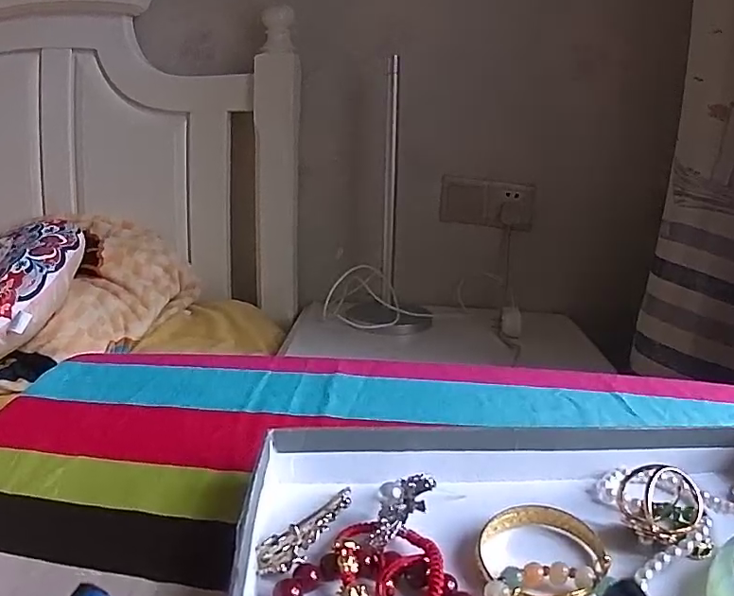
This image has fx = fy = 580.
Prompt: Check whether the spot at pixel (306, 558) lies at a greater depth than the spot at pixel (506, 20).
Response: No

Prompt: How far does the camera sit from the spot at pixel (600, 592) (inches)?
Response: It's 8.0 inches away.

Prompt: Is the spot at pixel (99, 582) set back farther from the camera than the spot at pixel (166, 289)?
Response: No

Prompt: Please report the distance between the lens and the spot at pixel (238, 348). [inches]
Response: That's 34.7 inches.

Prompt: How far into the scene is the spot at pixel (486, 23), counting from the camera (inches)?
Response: Roughly 38.3 inches from the viewpoint.

